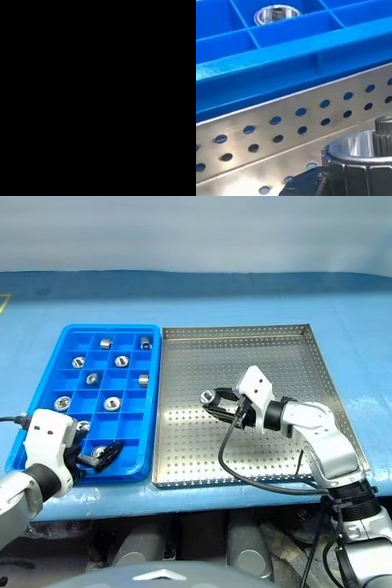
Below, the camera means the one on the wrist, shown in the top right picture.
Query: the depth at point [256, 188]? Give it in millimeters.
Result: Roughly 232 millimeters.
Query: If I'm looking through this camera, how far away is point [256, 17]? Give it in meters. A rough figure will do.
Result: Roughly 0.33 meters.
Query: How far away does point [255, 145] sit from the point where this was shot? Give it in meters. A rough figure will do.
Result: Roughly 0.24 meters.
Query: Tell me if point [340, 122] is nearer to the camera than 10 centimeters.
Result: No.
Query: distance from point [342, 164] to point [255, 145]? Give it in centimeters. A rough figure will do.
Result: Roughly 16 centimeters.
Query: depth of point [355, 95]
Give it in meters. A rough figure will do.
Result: Roughly 0.25 meters.
